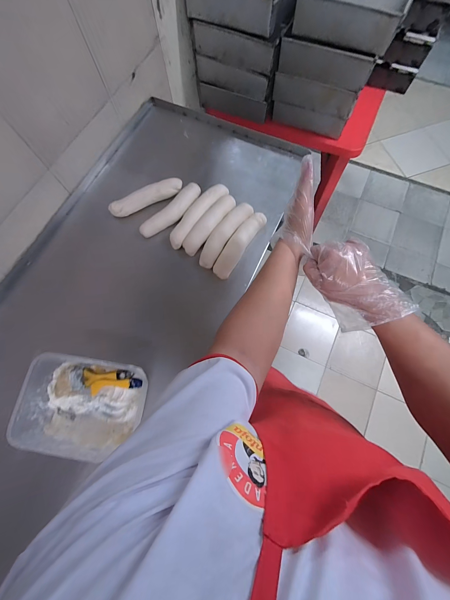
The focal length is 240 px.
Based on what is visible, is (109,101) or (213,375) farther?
(109,101)

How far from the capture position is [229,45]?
2.895ft

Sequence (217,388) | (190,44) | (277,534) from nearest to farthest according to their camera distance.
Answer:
1. (277,534)
2. (217,388)
3. (190,44)

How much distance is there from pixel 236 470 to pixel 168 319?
0.63 metres

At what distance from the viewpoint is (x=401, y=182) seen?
73.51 inches

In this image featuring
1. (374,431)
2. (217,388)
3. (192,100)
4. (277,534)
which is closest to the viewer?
(277,534)

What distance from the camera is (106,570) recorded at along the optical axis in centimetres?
12.0

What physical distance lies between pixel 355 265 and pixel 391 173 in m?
2.20

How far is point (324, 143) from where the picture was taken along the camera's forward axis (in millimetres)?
1100

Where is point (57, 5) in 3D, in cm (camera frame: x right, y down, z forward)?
(-38.2, -67.0, 54.8)

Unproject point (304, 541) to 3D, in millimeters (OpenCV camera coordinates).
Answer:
(50, 153, 153)

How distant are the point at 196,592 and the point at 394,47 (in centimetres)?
173.5

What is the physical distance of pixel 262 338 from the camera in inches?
13.55

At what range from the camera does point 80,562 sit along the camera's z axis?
122 mm

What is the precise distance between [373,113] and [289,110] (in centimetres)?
41.0

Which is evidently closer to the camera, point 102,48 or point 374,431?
point 102,48

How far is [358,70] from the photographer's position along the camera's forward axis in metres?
0.81

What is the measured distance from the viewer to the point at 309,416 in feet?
1.12

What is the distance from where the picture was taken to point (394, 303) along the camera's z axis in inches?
13.28

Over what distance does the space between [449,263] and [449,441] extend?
1904 mm

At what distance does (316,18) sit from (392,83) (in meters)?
0.65

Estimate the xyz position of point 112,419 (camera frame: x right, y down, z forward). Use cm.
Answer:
(-27.5, 29.0, 58.8)
